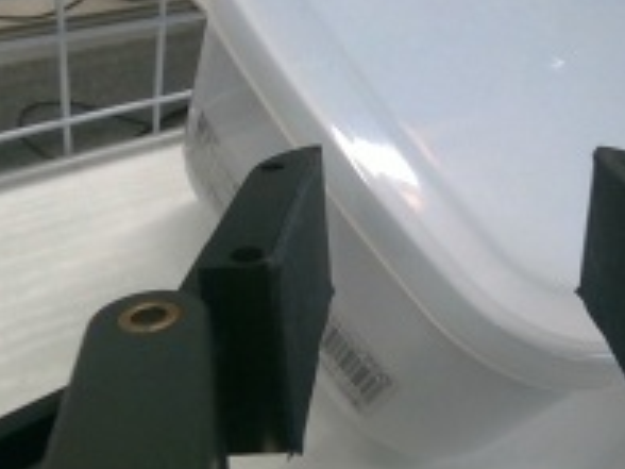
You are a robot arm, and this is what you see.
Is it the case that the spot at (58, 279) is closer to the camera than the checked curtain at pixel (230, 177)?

I can't spot any checked curtain.

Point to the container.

(486, 81)

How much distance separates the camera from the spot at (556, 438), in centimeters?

37.4cm

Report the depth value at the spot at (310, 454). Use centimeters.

34.6cm

